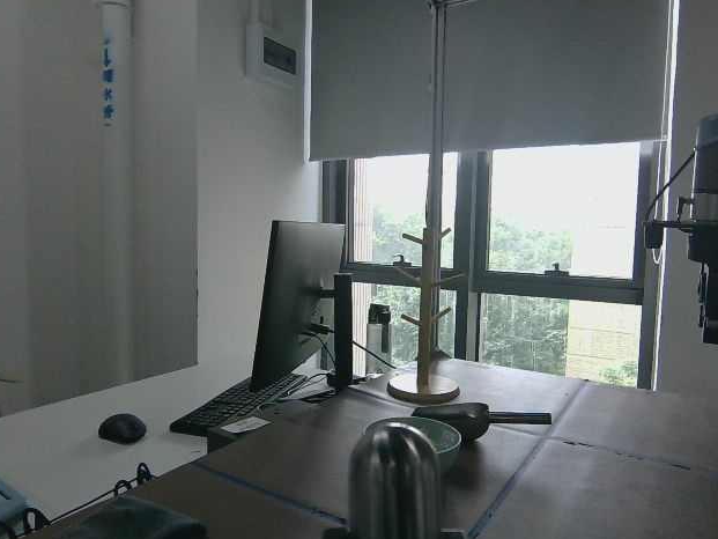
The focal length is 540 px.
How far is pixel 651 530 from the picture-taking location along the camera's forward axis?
2.023ft

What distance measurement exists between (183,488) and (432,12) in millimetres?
1255

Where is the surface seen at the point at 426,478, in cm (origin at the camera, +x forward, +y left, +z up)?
(14.9, -1.9, -5.8)

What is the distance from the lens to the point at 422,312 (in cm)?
115.9

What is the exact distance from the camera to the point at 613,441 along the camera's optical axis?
0.88m

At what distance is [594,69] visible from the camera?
2.33 metres

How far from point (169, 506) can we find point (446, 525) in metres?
0.33

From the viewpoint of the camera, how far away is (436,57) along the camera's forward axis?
55.40 inches

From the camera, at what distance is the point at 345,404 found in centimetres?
103.2

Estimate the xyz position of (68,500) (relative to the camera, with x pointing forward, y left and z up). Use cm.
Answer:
(82.5, 44.8, -35.6)

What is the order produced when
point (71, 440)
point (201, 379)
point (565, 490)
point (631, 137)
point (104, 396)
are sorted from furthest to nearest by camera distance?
point (631, 137)
point (201, 379)
point (104, 396)
point (71, 440)
point (565, 490)

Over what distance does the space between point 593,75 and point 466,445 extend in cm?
203.9

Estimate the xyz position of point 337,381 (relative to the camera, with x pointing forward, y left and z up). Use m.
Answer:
(1.248, 0.051, -0.259)

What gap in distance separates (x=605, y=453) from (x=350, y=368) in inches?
22.73

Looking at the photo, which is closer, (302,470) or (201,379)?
(302,470)

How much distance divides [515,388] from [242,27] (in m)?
2.14

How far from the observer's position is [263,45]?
8.601ft

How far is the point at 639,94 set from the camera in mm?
2252

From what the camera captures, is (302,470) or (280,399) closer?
(302,470)

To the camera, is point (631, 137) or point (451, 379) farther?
point (631, 137)

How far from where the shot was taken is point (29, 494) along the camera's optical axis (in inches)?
32.91

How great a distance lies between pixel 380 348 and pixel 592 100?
63.52 inches

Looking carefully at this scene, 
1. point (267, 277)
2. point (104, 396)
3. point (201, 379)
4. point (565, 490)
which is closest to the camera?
point (565, 490)
